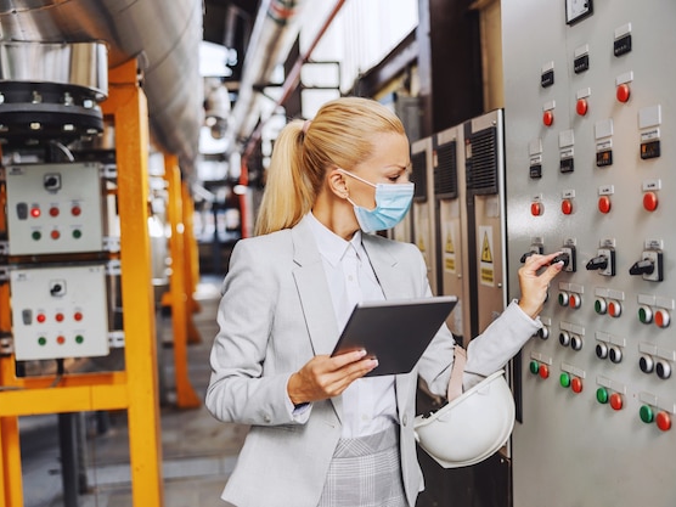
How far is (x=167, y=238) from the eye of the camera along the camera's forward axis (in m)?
12.5

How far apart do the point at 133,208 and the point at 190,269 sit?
295 inches

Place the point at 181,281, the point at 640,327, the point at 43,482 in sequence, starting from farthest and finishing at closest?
1. the point at 181,281
2. the point at 43,482
3. the point at 640,327

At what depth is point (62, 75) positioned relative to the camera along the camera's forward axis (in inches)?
99.8

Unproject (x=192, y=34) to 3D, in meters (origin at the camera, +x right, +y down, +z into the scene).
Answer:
(-0.72, -1.09, 3.46)

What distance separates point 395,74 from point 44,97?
3413 millimetres

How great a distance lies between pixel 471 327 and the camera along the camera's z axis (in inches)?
121

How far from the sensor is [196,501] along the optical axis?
4.48 metres

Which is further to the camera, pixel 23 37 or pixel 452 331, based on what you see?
pixel 452 331

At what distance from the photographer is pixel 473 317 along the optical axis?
120 inches

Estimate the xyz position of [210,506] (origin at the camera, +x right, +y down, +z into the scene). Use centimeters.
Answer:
(-80, 159, 440)

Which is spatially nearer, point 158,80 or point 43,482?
point 158,80

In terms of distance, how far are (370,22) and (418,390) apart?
3.80 metres

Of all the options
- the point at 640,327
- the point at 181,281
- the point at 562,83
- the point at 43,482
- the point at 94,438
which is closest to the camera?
the point at 640,327

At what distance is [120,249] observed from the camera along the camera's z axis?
335cm

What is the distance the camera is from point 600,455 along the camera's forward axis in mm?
2041

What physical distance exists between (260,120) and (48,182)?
9.31 m

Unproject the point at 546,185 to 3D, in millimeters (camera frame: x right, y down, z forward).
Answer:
(681, -222, 2286)

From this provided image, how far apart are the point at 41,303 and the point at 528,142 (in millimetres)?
2313

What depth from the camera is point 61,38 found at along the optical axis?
245 centimetres

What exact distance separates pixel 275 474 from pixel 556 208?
3.93ft

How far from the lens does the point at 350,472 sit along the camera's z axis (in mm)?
1712

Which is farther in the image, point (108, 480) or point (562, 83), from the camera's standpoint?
point (108, 480)
